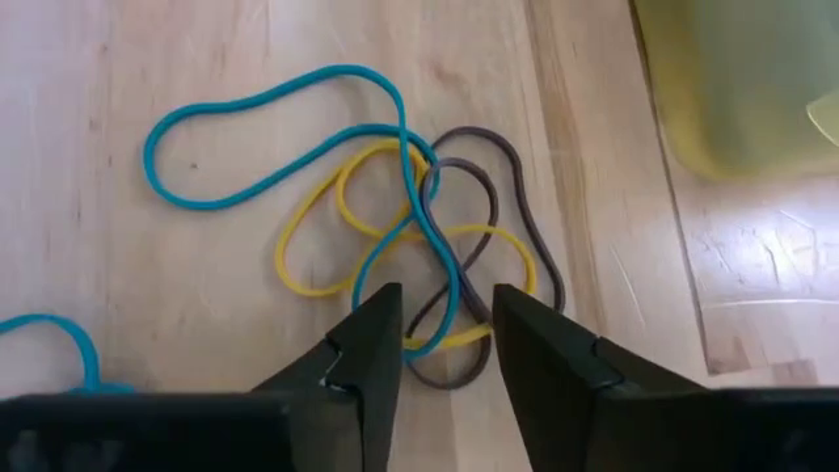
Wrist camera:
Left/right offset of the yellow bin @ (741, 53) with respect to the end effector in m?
0.082 right
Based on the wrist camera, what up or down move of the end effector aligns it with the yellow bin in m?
0.061 up
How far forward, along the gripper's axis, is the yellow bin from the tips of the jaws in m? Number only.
0.036
